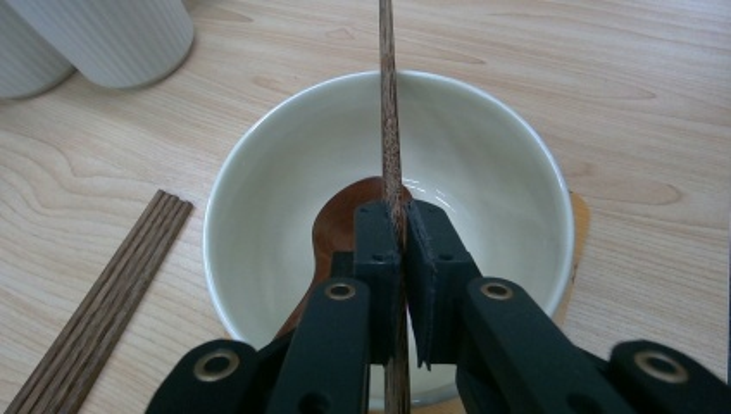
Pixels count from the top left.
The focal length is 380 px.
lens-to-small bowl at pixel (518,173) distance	13.9cm
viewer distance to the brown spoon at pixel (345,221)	15.9cm
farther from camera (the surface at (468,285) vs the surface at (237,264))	the surface at (237,264)
